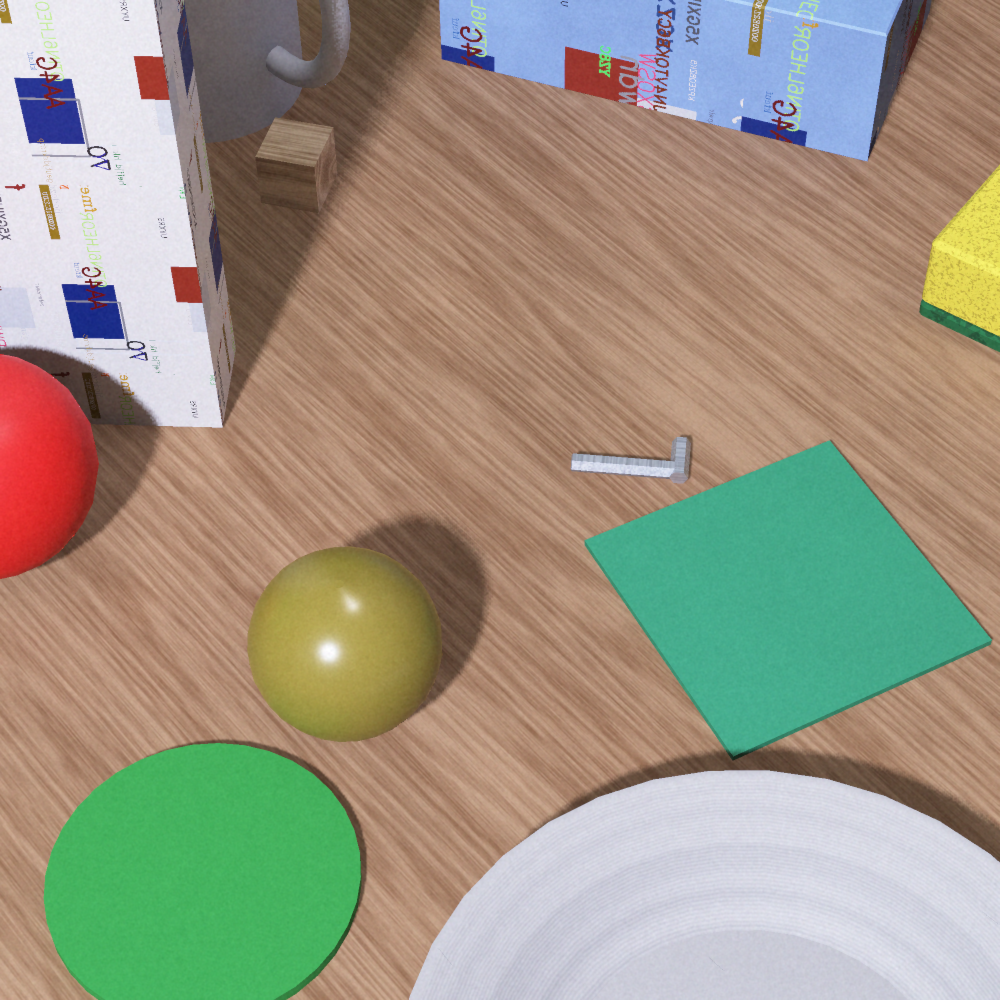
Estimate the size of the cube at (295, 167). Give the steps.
Physical size ~ 3.1 cm
Endpoints: (288, 207), (303, 122)
Apparent size = sqrt((303 - 288)**2 + (207 - 122)**2) = 86 px
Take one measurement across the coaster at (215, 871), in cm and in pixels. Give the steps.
Physical size ~ 8.9 cm
Endpoints: (46, 871), (360, 871)
Apparent size = 360 - 46 = 314 px
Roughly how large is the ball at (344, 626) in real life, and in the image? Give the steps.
Physical size ~ 5.5 cm
Endpoints: (344, 547), (344, 741)
Apparent size = 741 - 547 = 194 px
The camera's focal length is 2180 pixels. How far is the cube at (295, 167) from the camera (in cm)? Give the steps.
Distance from the camera = focal length * physical size / apparent size = 2180 * 3.1 / 86 = 78.6 cm
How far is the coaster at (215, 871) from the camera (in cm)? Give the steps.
Distance from the camera = focal length * physical size / apparent size = 2180 * 8.9 / 314 = 61.8 cm
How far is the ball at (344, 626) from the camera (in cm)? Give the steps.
Distance from the camera = focal length * physical size / apparent size = 2180 * 5.5 / 194 = 61.8 cm
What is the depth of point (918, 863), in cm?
60.1
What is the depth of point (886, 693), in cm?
65.8
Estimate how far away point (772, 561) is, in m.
0.688
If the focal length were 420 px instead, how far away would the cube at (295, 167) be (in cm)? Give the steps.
Distance from the camera = focal length * physical size / apparent size = 420 * 3.1 / 86 = 15.1 cm
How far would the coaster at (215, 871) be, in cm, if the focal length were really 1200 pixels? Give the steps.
Distance from the camera = focal length * physical size / apparent size = 1200 * 8.9 / 314 = 34.0 cm
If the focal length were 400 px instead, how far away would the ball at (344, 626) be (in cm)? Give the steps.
Distance from the camera = focal length * physical size / apparent size = 400 * 5.5 / 194 = 11.3 cm
